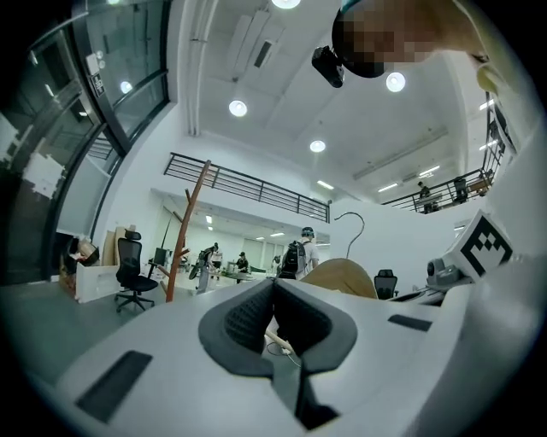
deeper of the surface at [354, 254] and the surface at [160, 287]	The surface at [354, 254].
distance from camera to the surface at [196, 106]	284 cm.
the surface at [371, 252] depth	340 cm.
the surface at [234, 211] distance from viewpoint	387 cm.
